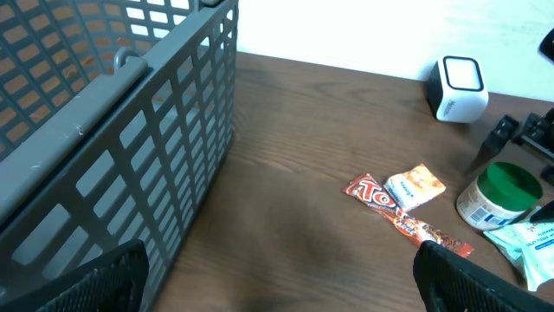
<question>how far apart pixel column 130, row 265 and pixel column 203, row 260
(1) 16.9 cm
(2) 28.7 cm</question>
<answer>2</answer>
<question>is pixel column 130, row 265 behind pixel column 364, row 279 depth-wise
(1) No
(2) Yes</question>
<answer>1</answer>
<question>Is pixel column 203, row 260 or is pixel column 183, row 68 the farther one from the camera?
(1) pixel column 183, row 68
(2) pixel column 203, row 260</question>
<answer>2</answer>
